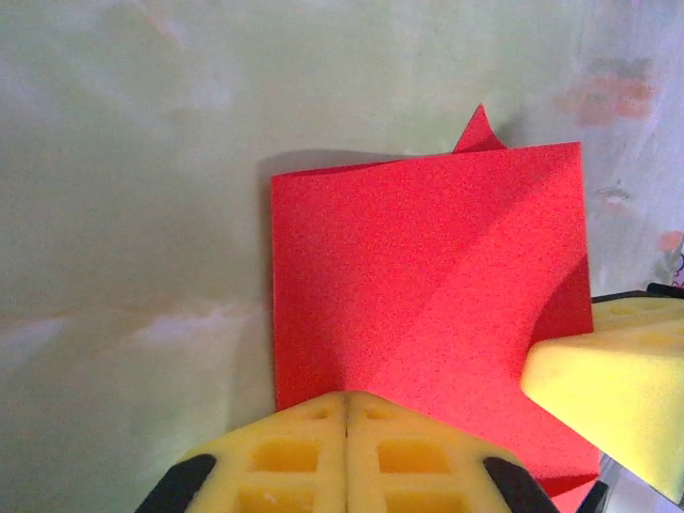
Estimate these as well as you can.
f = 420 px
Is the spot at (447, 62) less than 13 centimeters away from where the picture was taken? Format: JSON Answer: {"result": true}
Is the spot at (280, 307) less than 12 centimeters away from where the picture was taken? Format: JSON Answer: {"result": true}
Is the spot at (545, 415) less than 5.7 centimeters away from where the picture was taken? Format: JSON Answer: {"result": false}
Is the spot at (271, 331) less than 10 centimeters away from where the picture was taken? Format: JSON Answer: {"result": true}
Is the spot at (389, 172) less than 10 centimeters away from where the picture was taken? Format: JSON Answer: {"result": true}
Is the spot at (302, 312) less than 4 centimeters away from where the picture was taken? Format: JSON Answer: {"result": false}
